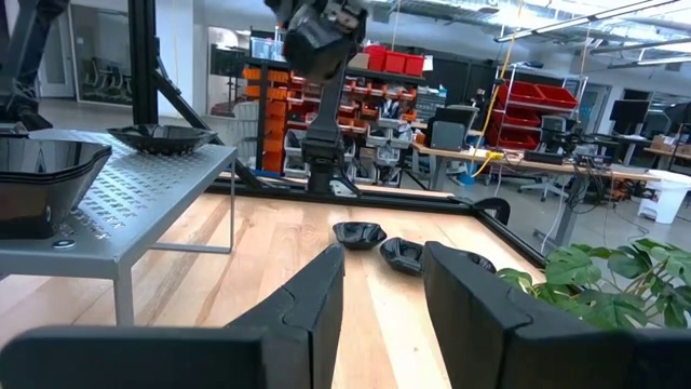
Estimate, in the real 3D scene, the distance from the spot at 164,173 to the spot at 546,44. A rough figure will do. It comes to 532 centimetres.
What's the range from the camera to the spot at 336,95? A rough figure will do. The camera is 72 centimetres from the spot at 336,95.
Depth of the spot at 329,197 from the viewer? A rough figure will do. Maybe 77 centimetres.
Does the gap between the lens and the spot at 546,44 exceed 180 centimetres? Yes or no? yes
What's the camera's distance to the spot at 528,266? A rough figure will do. Somewhere near 58 centimetres.
Order the spot at 164,173 and the spot at 607,97 by distance to the camera: which is closest? The spot at 164,173, I think.
